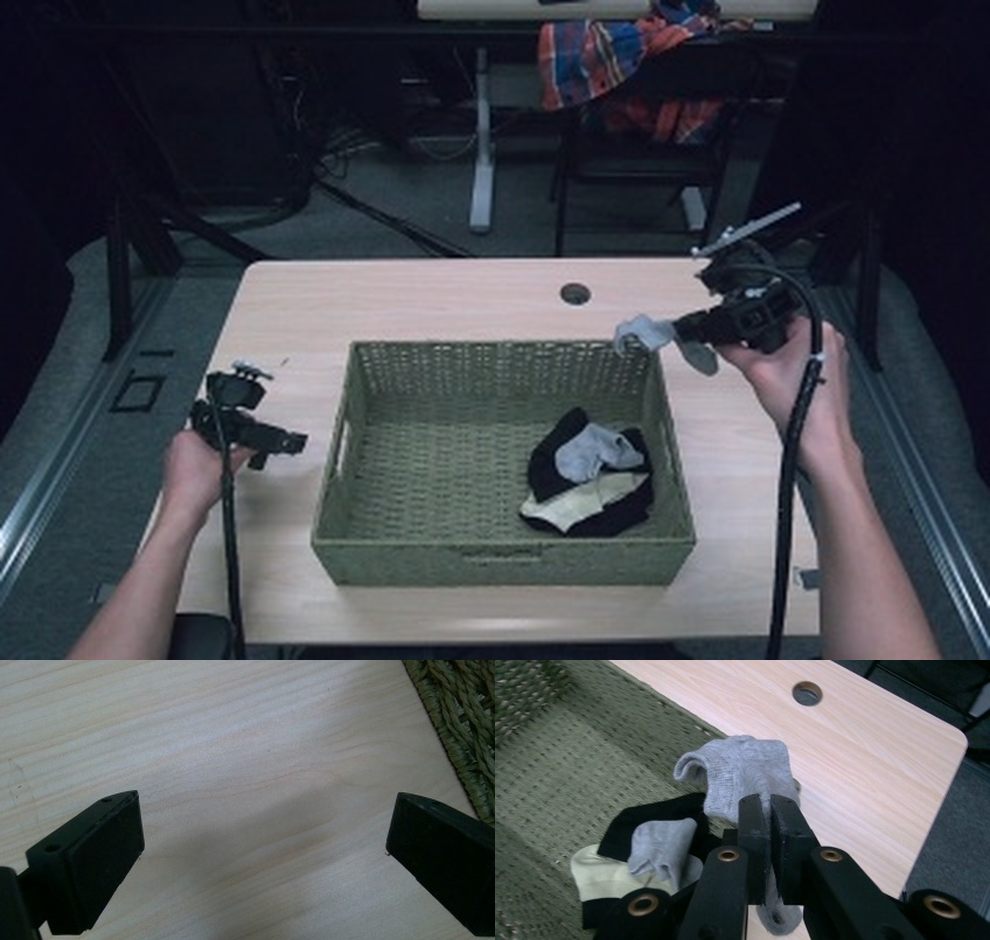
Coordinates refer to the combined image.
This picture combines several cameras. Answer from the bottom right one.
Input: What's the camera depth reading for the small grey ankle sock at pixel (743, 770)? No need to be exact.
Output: Approx. 0.15 meters
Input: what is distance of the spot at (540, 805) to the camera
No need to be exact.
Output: Approx. 0.33 meters
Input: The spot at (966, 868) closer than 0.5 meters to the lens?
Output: No
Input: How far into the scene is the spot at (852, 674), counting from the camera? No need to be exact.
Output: Approx. 0.42 meters
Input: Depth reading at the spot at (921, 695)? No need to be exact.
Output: Approx. 1.22 meters
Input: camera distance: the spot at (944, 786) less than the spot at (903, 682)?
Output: Yes
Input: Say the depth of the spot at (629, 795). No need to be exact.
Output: Approx. 0.34 meters
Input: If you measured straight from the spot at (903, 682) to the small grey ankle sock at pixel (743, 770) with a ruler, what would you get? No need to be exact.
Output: Approx. 1.46 meters
